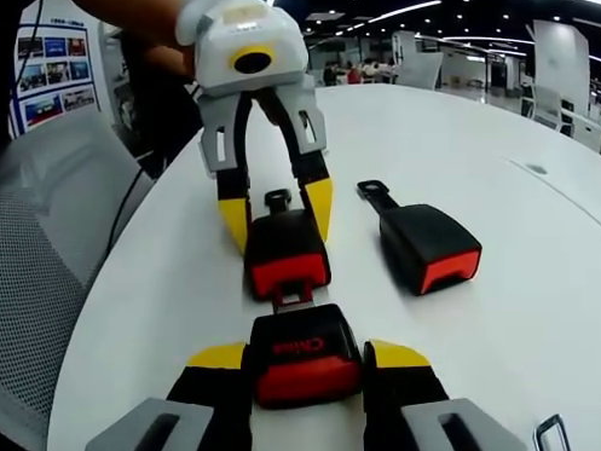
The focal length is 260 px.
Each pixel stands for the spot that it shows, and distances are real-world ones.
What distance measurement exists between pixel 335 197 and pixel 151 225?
0.722 ft

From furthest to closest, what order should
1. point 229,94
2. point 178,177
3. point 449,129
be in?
point 449,129, point 178,177, point 229,94

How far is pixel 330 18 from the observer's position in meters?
4.669

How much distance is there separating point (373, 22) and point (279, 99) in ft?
22.053

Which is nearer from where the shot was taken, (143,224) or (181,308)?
(181,308)

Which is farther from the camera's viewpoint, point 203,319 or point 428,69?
point 428,69

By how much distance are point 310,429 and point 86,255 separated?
0.331m

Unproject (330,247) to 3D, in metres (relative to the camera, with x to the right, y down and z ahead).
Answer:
(0.024, 0.017, 0.200)

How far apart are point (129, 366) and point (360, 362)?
0.464ft

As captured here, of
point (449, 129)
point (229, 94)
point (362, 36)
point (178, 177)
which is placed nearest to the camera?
point (229, 94)

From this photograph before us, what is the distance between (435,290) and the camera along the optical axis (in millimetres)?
145

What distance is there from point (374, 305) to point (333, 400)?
65 millimetres

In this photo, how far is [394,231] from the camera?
6.58 inches

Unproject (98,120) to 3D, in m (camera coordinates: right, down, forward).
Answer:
(-0.341, -0.183, 0.305)

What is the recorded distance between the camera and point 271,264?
5.81 inches

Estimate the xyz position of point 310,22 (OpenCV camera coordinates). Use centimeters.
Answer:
(26.0, -503.2, 483.7)

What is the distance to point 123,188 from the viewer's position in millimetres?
340

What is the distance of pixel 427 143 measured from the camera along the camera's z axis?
399 millimetres

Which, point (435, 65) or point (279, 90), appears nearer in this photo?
point (279, 90)

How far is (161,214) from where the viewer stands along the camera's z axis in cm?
29.5

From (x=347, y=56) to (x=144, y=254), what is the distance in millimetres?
6532

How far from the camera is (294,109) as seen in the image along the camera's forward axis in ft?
0.606

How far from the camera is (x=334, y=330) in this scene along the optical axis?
0.109m
